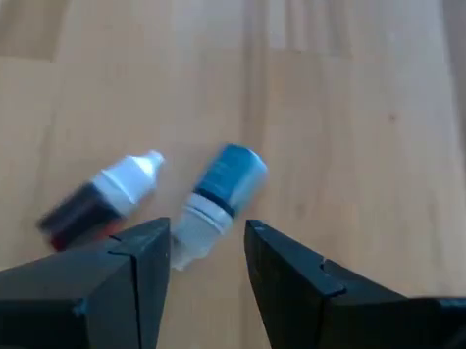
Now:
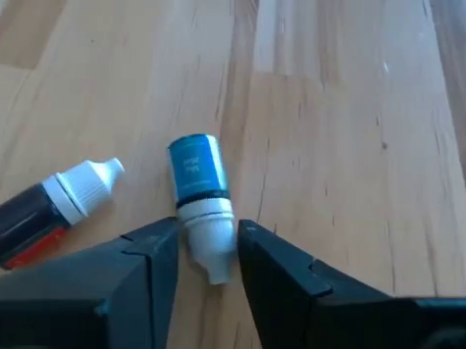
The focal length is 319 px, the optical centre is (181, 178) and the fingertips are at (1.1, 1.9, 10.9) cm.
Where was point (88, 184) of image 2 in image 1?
[134, 178]
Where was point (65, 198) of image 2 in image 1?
[115, 193]
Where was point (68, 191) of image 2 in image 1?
[117, 186]
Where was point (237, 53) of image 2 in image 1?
[252, 30]
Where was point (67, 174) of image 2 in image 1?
[114, 171]
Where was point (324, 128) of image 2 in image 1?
[337, 102]
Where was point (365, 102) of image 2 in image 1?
[374, 72]
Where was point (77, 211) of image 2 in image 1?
[128, 202]
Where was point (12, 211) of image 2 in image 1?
[70, 210]
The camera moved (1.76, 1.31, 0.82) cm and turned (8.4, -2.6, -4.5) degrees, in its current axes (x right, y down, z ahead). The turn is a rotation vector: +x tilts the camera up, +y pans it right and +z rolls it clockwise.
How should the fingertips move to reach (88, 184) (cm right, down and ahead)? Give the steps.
Same point in image 1: (134, 178)
Lens distortion: small
Corrected for the turn = (134, 178) rotated by (-8.4, 2.6, 4.5) degrees = (147, 222)
Disparity in x = 147 - 88 = 59 px
Pixels from centre = 147 - 181 = -34 px
Depth = (focal length · move right - pixels from centre · move ahead) / disparity = (319 · 1.76 - (-34) · 0.82) / 59 = (561.44 - (-27.88)) / 59 = 589.32 / 59 = 10.0 cm
Right of the camera = (x - centre x) · depth / focal length = (88 - 181) · 10.0 / 319 = -2.9 cm
Down from the camera = (y - centre y) · depth / focal length = (184 - 178) · 10.0 / 319 = 0.2 cm
Offset = (right, down, depth) - fingertips = (-2.9, 0.2, 10.0) - (1.1, 1.9, 10.9) = (-4.0, -1.7, -0.9) cm
Between the fingers? no
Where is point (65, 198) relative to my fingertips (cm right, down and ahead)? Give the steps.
Same point in image 1: (115, 193)
Lens distortion: small
Corrected for the turn = (115, 193) rotated by (-8.4, 2.6, 4.5) degrees = (126, 235)
Disparity in x = 126 - 65 = 61 px
Pixels from centre = 126 - 181 = -55 px
Depth = (focal length · move right - pixels from centre · move ahead) / disparity = (319 · 1.76 - (-55) · 0.82) / 61 = (561.44 - (-45.1)) / 61 = 606.54 / 61 = 9.9 cm
Right of the camera = (x - centre x) · depth / focal length = (65 - 181) · 9.9 / 319 = -3.6 cm
Down from the camera = (y - centre y) · depth / focal length = (198 - 178) · 9.9 / 319 = 0.6 cm
Offset = (right, down, depth) - fingertips = (-3.6, 0.6, 9.9) - (1.1, 1.9, 10.9) = (-4.7, -1.3, -1.0) cm
Between the fingers? maybe
